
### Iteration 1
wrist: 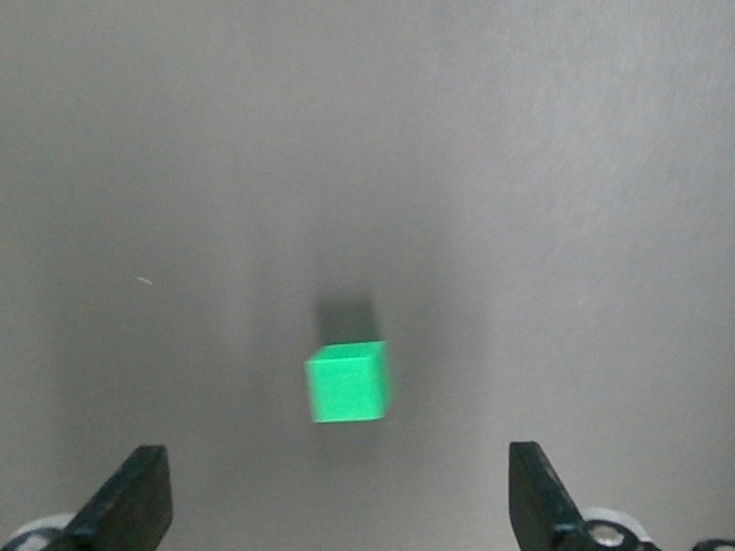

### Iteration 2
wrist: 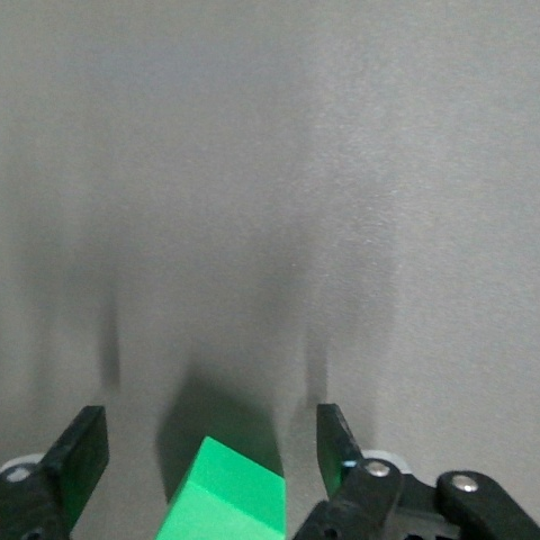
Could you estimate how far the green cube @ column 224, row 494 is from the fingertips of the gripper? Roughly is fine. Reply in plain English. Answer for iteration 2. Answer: Estimated at 3 centimeters.
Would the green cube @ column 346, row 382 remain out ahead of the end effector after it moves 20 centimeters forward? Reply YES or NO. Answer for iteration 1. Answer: NO
